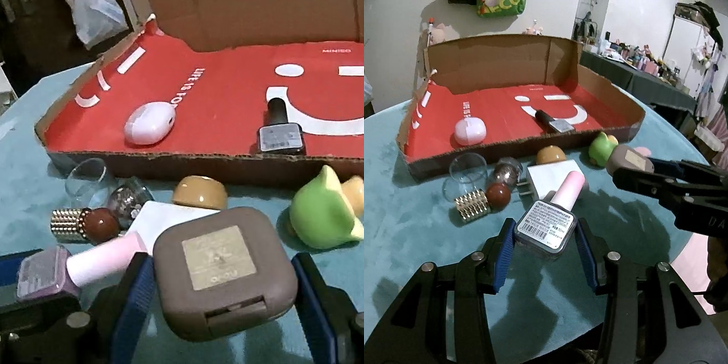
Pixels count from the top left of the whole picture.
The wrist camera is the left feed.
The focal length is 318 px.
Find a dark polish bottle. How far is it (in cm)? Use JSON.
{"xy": [280, 131], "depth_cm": 22.7}
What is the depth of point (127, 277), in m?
0.10
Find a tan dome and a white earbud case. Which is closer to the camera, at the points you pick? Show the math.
Tan dome: at (200, 193), depth ≈ 19.4 cm
White earbud case: at (150, 123), depth ≈ 27.9 cm
Comparison: 19.4 < 27.9
Closer: tan dome
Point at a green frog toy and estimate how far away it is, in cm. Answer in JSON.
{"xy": [324, 216], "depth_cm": 16.0}
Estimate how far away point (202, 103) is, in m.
0.32
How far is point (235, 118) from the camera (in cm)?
28.6
